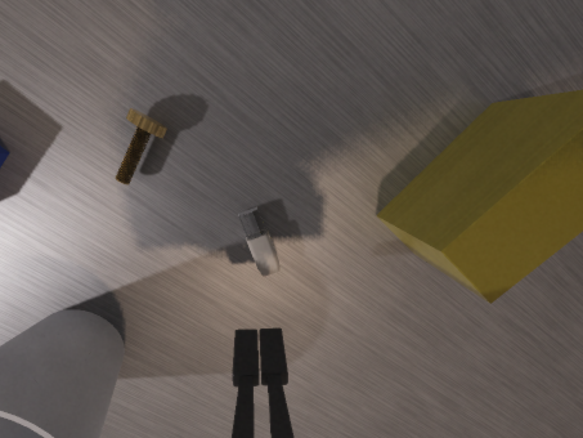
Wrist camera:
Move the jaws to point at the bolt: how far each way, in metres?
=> left 0.061 m, up 0.081 m
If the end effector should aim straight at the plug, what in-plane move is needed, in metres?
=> right 0.001 m, up 0.027 m
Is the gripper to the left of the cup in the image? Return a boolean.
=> false
